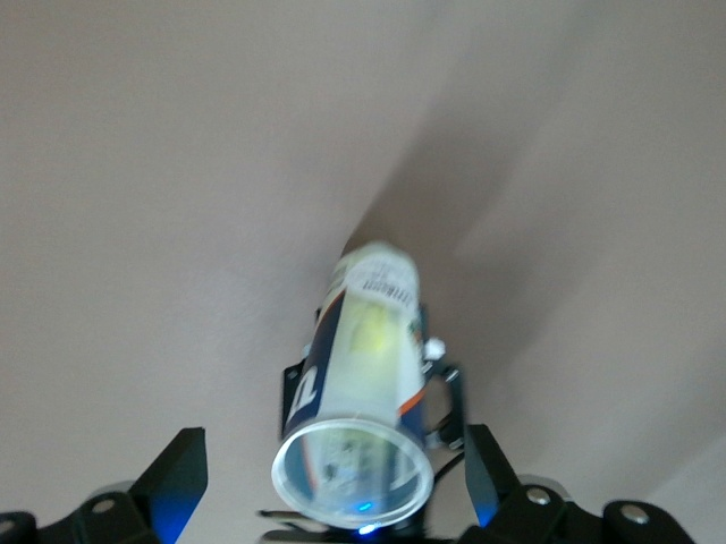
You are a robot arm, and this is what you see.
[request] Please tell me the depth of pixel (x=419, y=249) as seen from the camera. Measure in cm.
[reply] 38.1 cm
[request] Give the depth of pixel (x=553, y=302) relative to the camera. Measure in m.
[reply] 0.401 m
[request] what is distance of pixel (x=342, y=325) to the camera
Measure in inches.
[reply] 10.2 in
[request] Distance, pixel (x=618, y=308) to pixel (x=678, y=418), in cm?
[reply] 16.9 cm
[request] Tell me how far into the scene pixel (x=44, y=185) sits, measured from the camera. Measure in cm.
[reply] 36.5 cm
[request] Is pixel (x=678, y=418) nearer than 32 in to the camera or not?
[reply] Yes
